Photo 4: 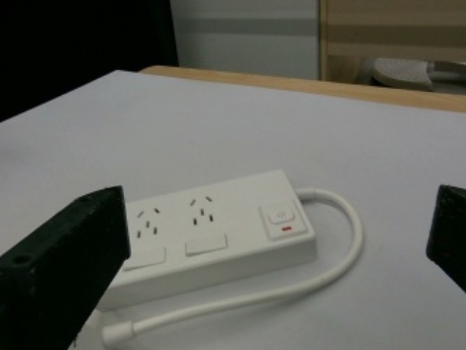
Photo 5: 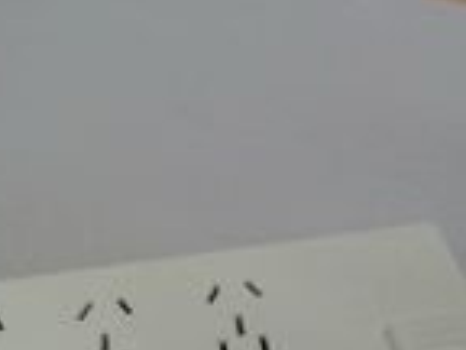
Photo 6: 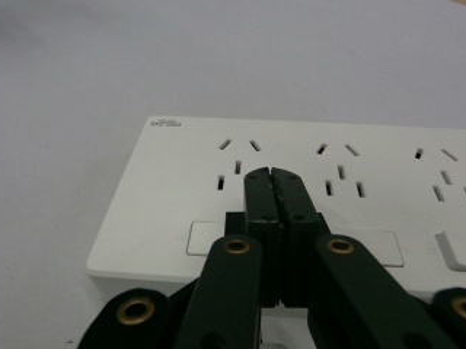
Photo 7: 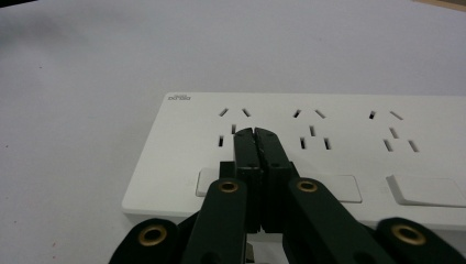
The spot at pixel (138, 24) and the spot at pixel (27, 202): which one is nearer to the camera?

The spot at pixel (27, 202), by the look of it.

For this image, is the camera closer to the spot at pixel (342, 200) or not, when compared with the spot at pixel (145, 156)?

yep

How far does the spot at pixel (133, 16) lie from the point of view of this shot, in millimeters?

It's about 319 millimeters away.

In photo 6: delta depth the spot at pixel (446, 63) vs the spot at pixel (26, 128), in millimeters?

Estimated 48 millimeters.

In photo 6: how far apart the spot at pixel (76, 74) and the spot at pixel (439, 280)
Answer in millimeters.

My estimate is 251 millimeters.

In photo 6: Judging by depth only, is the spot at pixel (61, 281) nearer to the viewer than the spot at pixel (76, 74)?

yep

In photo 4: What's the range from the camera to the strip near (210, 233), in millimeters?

It's 233 millimeters away.

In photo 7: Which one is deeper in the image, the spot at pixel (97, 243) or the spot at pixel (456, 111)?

The spot at pixel (456, 111) is further.

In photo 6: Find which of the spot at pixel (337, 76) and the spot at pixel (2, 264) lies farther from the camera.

The spot at pixel (337, 76) lies farther out.

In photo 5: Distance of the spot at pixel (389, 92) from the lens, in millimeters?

367 millimeters.

